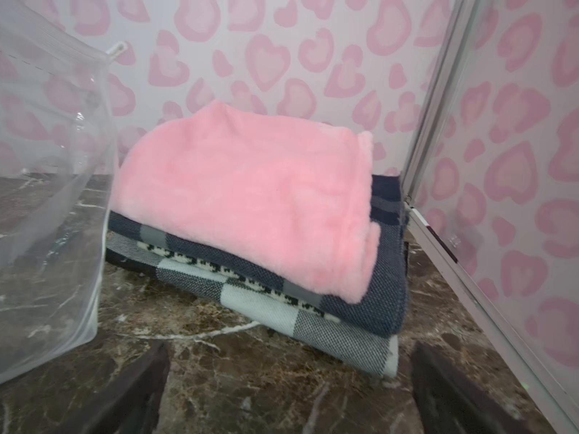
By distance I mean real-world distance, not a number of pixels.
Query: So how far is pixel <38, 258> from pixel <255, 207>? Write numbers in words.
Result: two hundred eighty-nine millimetres
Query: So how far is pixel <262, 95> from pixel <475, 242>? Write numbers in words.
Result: four hundred thirteen millimetres
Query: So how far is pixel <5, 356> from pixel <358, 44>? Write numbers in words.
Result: five hundred forty-seven millimetres
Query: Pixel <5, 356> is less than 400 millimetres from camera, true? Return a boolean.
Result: true
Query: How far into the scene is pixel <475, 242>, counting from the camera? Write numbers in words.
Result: three hundred seventy millimetres
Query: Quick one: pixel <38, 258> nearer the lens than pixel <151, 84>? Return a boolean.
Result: true
